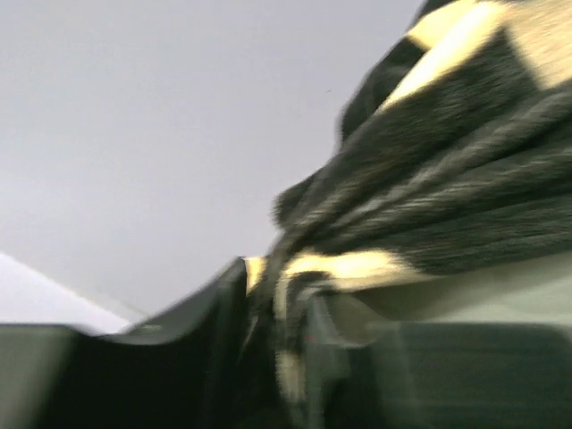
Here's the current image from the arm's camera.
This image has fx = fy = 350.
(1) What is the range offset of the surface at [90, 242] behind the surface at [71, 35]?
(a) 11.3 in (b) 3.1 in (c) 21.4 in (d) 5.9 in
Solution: d
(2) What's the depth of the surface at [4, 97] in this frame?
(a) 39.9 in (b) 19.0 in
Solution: b
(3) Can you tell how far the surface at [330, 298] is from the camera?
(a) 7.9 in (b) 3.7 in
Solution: b
